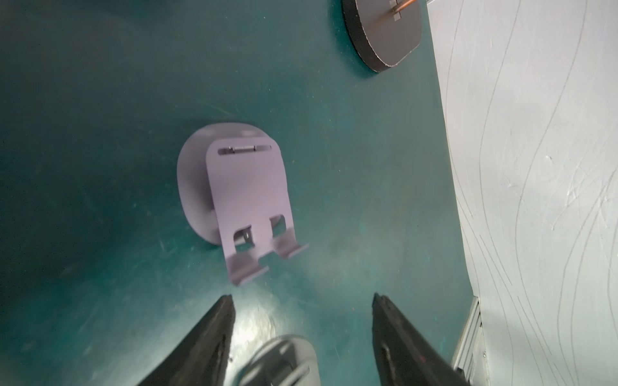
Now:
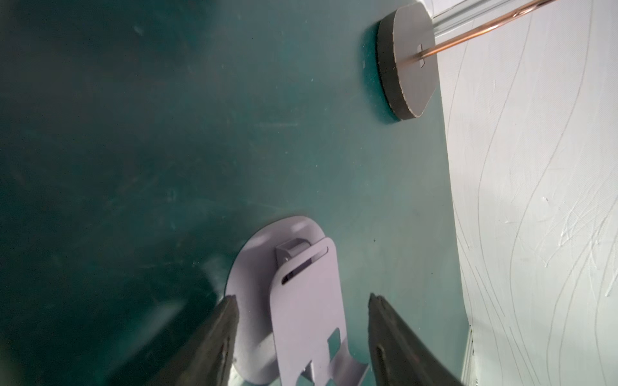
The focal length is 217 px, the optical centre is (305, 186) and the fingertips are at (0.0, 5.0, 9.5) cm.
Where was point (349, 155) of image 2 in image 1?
[308, 90]
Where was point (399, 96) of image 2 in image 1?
[365, 45]
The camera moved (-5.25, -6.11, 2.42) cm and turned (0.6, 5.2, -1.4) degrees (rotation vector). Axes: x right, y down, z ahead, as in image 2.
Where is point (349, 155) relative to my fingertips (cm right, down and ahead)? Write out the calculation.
Same point in image 1: (308, 90)
Lens distortion: small, but non-square pixels can throw off triangulation
Depth ≈ 18.8 cm
Right of the camera ≈ 3.8 cm
Down from the camera ≈ -2.5 cm
Offset = (right, down, depth) - fingertips = (3.8, -2.5, 18.8) - (0.0, 5.0, 9.5) = (3.8, -7.5, 9.3) cm
Between the fingers? no
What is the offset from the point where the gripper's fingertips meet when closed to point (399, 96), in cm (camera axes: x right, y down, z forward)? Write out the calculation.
Same point in image 1: (365, 45)
Lens distortion: small
With the camera's turn undone = (365, 45) rotated by (-0.6, -5.2, 1.4) degrees = (347, 52)
Disparity in x = 347 - 399 = -52 px
Pixels from centre = 347 - 305 = 42 px
Depth = (focal length · move right - pixels from centre · move ahead) / disparity = (217 · (-5.25) - 42 · 2.42) / (-52) = (-1139.25 - 101.64) / (-52) = -1240.89 / (-52) = 23.9 cm
Right of the camera ≈ 10.3 cm
Down from the camera ≈ -9.2 cm
Offset = (right, down, depth) - fingertips = (10.3, -9.2, 23.9) - (0.0, 5.0, 9.5) = (10.3, -14.2, 14.4) cm
Between the fingers? no
